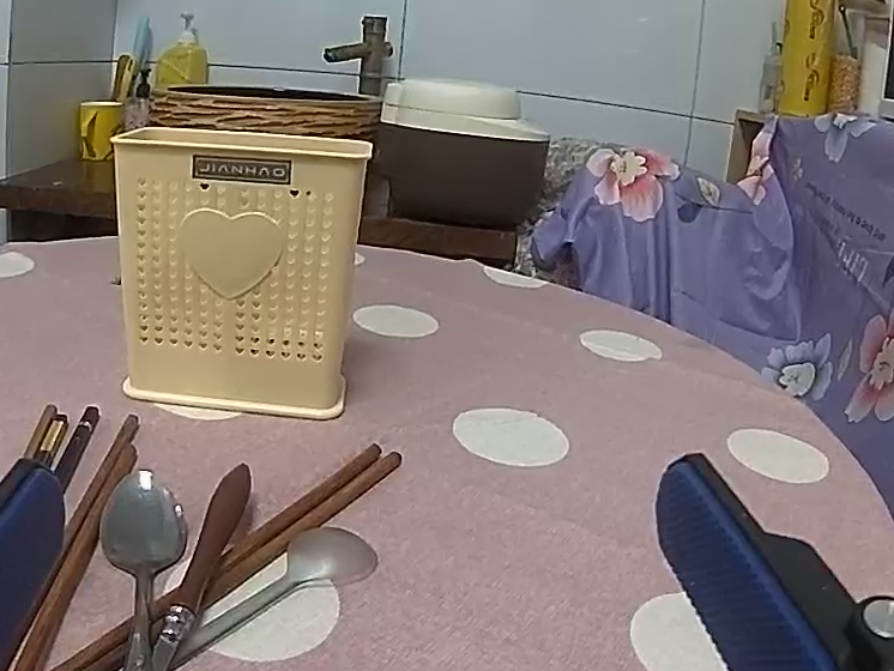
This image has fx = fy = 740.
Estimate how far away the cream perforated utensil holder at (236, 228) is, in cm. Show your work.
Physical span ≈ 13.1 cm
Opposite edges: (121, 262), (352, 280)
Apparent span = √((352 − 121)² + (280 − 262)²) = 232 px
Depth = focal length × physical span / apparent span = 740 × 13.1 / 232 = 41.8 cm
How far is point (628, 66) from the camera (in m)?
1.344
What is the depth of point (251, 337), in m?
0.413
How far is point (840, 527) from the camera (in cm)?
31.3
